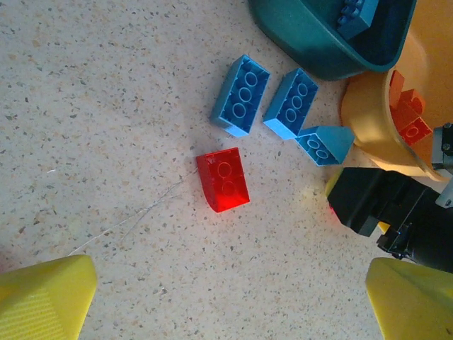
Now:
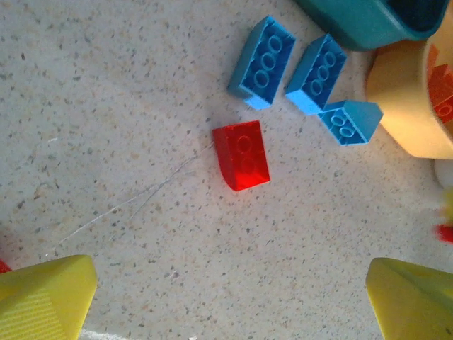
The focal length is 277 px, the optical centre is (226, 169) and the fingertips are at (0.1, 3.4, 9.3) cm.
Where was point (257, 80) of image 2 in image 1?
[235, 112]
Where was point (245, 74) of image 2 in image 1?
[223, 107]
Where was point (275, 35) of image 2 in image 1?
[251, 71]
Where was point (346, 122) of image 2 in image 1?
[321, 145]
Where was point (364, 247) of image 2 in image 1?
[345, 261]
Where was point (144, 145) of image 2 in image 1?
[134, 173]
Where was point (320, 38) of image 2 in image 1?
[294, 71]
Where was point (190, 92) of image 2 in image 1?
[175, 124]
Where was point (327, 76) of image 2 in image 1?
[300, 104]
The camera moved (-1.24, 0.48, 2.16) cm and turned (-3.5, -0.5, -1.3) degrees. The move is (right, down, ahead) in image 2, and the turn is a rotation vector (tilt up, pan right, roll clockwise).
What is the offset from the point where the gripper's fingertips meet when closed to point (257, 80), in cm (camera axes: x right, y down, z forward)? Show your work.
Match in image 1: (235, 112)
Lens distortion: small
With the camera's turn undone = (235, 112) rotated by (3.5, 0.5, 1.3) degrees = (239, 94)
Shift in x = 239 − 257 = -18 px
Pixels from centre = 239 − 226 = 13 px
Depth = (focal length × move right − pixels from centre × move ahead) / shift = (277 × (-1.24) − 13 × 2.16) / (-18) = (-343.48 − 28.08) / (-18) = -371.56 / (-18) = 20.6 cm
Right of the camera = (x − centre x) × depth / focal length = (257 − 226) × 20.6 / 277 = 2.3 cm
Down from the camera = (y − centre y) × depth / focal length = (80 − 169) × 20.6 / 277 = -6.6 cm
From the fingertips = (right, down, depth) − fingertips = (2.3, -6.6, 20.6) − (0.1, 3.4, 9.3) = (2.2, -10.0, 11.3) cm
Would the fingertips close on that exact spot? no
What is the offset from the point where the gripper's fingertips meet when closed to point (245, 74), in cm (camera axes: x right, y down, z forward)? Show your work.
Match in image 1: (223, 107)
Lens distortion: small
With the camera's turn undone = (223, 107) rotated by (3.5, 0.5, 1.3) degrees = (227, 89)
Shift in x = 227 − 245 = -18 px
Pixels from centre = 227 − 226 = 1 px
Depth = (focal length × move right − pixels from centre × move ahead) / shift = (277 × (-1.24) − 1 × 2.16) / (-18) = (-343.48 − 2.16) / (-18) = -345.64 / (-18) = 19.2 cm
Right of the camera = (x − centre x) × depth / focal length = (245 − 226) × 19.2 / 277 = 1.3 cm
Down from the camera = (y − centre y) × depth / focal length = (74 − 169) × 19.2 / 277 = -6.6 cm
From the fingertips = (right, down, depth) − fingertips = (1.3, -6.6, 19.2) − (0.1, 3.4, 9.3) = (1.2, -10.0, 9.9) cm
Would the fingertips close on that exact spot? no
